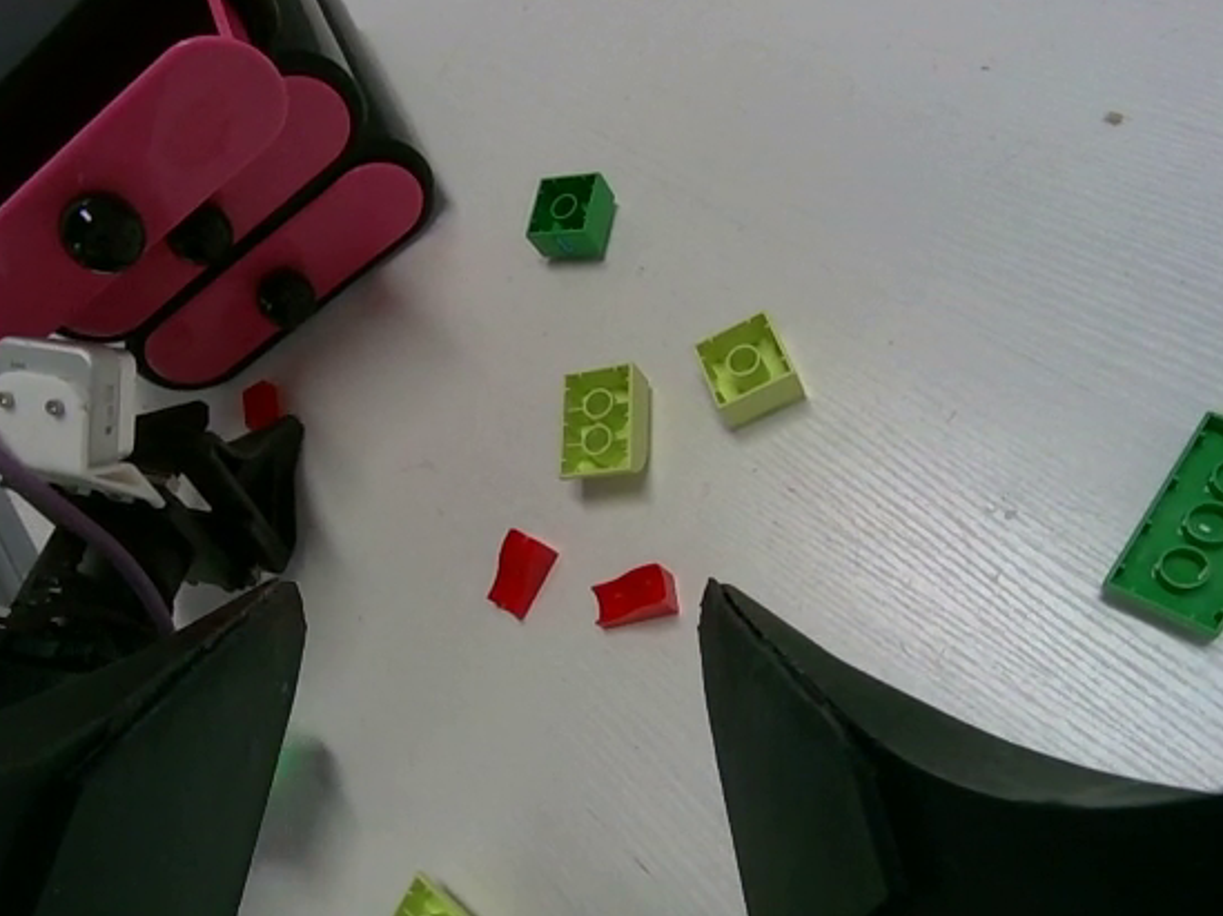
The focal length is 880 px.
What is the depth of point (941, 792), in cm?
6.5
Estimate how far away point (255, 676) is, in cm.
12.5
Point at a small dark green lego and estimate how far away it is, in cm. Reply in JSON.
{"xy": [573, 212], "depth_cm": 40.0}
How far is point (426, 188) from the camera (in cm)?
45.1
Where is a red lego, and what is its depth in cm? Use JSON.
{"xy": [642, 593], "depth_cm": 33.6}
